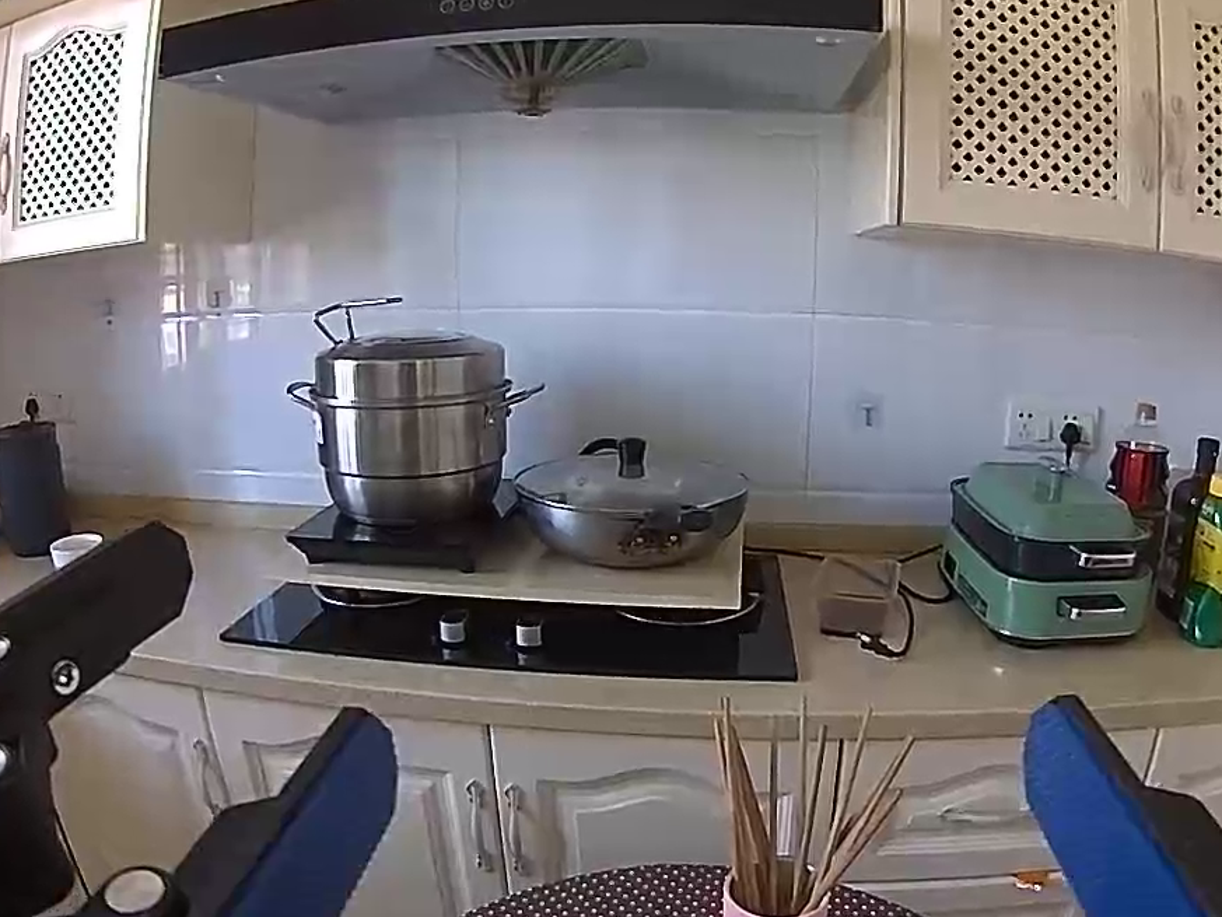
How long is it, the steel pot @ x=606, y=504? The real-world length of the steel pot @ x=606, y=504 comes to approximately 29.5 cm.
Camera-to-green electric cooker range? Seen from the camera, the green electric cooker lies at a depth of 103.0 cm.
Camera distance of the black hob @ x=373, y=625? The distance between the lens and the black hob @ x=373, y=625 is 108.9 cm.
